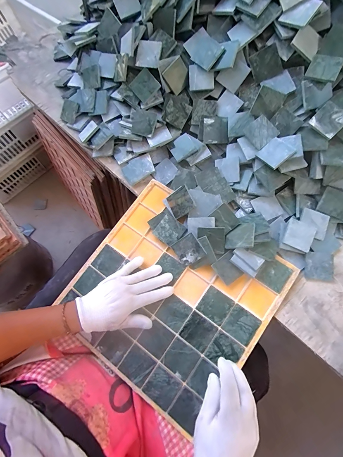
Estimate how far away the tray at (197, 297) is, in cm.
42.5
